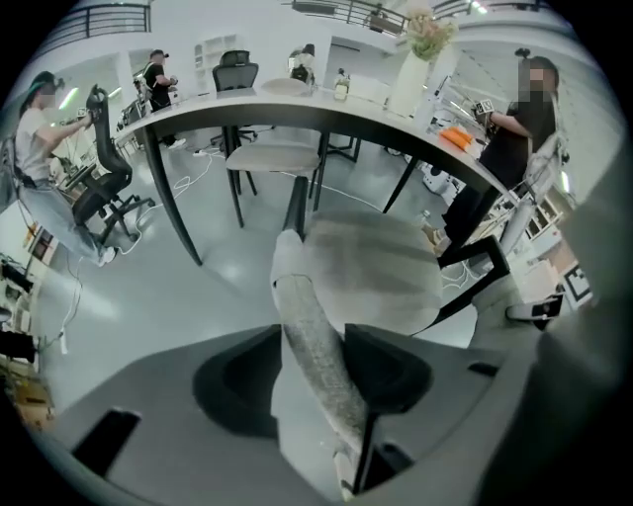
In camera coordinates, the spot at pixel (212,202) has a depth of 99.8 centimeters.
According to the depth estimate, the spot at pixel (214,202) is 99.9 centimeters from the camera.
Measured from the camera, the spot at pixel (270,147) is 67.1 centimeters away.
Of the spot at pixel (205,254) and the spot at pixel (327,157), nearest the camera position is the spot at pixel (205,254).
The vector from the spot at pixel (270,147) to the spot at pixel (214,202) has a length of 65.8 centimeters.
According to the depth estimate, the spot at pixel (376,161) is 178.3 centimeters from the camera.
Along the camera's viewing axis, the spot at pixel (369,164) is 168.6 centimeters out.
